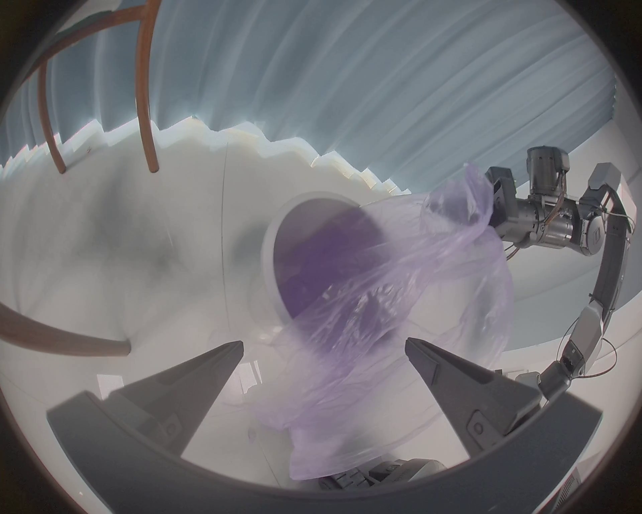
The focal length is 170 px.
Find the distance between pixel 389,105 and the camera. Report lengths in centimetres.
50.4 cm, roughly.
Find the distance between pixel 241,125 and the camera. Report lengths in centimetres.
50.4 cm, roughly.
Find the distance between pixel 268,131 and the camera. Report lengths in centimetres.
49.7 cm, roughly.
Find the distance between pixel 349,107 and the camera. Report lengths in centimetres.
47.8 cm, roughly.
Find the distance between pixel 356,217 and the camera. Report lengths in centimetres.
27.9 cm, roughly.
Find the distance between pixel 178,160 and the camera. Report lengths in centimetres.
36.1 cm, roughly.
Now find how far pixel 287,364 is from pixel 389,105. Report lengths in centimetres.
I get 90.1 cm.
